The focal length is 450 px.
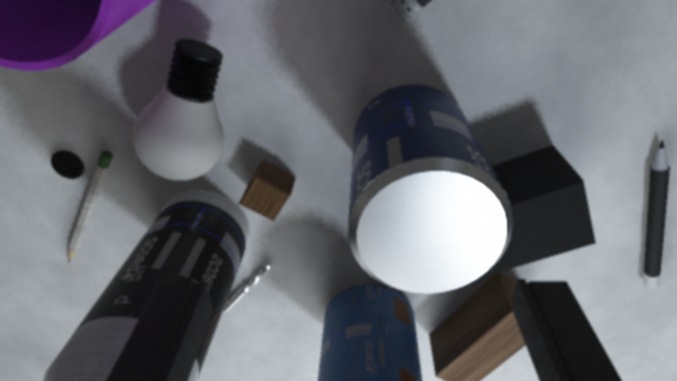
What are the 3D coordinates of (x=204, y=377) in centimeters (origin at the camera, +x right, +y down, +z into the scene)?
(-12.2, 17.2, 42.5)

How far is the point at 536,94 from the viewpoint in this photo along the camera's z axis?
0.28 meters

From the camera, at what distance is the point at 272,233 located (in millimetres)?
339

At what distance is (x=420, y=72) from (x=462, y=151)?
9.5cm

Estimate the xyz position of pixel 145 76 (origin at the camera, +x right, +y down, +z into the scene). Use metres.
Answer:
(-0.117, -0.070, 0.284)

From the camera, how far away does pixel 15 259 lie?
364 mm

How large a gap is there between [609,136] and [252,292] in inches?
11.19

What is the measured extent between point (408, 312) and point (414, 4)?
22.0cm

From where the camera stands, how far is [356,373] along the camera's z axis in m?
0.28

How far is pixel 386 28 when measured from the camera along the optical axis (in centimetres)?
26.1

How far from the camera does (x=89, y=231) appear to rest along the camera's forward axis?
0.35m

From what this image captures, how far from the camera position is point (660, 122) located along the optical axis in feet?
0.92

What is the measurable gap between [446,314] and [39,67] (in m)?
0.32

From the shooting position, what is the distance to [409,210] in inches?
7.59

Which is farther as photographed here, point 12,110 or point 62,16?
point 12,110

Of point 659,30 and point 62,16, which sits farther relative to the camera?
point 659,30
